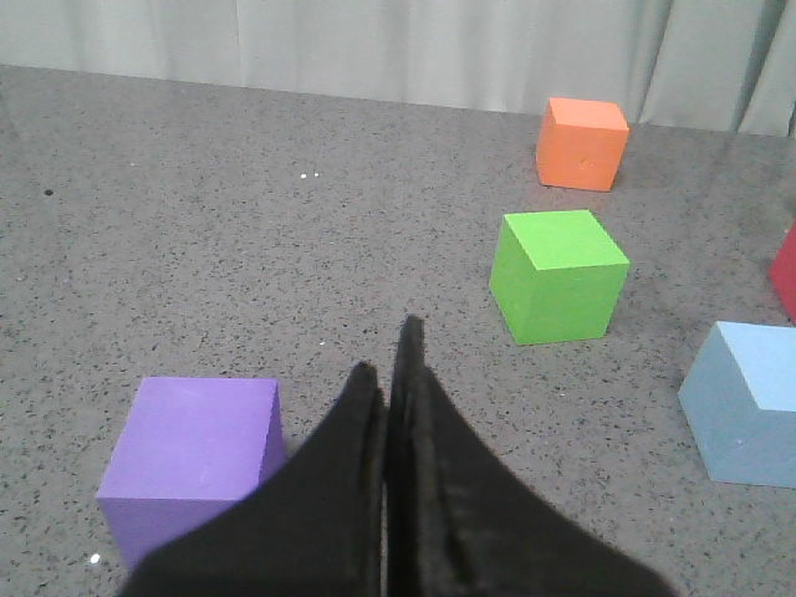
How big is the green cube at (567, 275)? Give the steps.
True span ≈ 9.1 cm
Edges: (490, 280), (625, 273)
Span in pixels = √((625 - 490)² + (280 - 273)²) = 135 px
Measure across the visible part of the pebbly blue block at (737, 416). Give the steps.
True span ≈ 8.1 cm
Edges: (737, 323), (737, 481)
Span in pixels = 481 - 323 = 158 px
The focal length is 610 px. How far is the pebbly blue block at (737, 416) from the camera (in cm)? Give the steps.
Distance from the camera = focal length · true span / span in pixels = 610 · 8.1 / 158 = 31.3 cm
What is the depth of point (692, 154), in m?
0.623
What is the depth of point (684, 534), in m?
0.297
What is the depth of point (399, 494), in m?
0.098
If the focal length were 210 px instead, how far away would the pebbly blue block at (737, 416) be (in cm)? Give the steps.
Distance from the camera = focal length · true span / span in pixels = 210 · 8.1 / 158 = 10.8 cm
